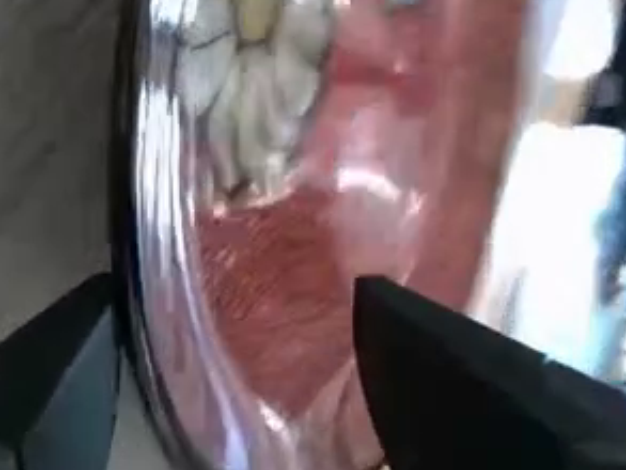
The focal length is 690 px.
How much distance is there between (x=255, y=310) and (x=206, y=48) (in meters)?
0.063

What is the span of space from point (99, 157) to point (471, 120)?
0.154 metres

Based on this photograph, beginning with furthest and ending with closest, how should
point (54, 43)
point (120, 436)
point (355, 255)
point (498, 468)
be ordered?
point (355, 255)
point (120, 436)
point (54, 43)
point (498, 468)

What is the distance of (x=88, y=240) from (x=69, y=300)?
0.132ft

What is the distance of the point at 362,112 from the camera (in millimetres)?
193

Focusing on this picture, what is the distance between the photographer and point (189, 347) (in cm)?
13.6

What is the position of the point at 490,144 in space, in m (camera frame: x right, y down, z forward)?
(0.059, -0.032, 0.252)

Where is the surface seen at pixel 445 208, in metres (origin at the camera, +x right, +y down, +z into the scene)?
(0.043, -0.009, 0.242)

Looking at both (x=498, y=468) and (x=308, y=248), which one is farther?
(x=308, y=248)

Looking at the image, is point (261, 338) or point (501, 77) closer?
point (261, 338)

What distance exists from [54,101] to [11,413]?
6.8 cm

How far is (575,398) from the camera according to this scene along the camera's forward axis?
0.242ft

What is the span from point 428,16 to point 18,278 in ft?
0.500

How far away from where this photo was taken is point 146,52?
0.114m

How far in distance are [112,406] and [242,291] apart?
0.221ft

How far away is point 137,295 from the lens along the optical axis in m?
0.120

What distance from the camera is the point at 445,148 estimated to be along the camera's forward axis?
23.9 cm

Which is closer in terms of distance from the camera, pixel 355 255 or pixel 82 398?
pixel 82 398

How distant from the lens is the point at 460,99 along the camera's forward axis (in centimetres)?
24.0

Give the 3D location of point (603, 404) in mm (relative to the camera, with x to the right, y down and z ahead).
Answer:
(27, 16, 73)

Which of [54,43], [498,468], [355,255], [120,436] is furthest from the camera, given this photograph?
[355,255]

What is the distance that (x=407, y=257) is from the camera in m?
0.229

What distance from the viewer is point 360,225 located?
0.662 feet
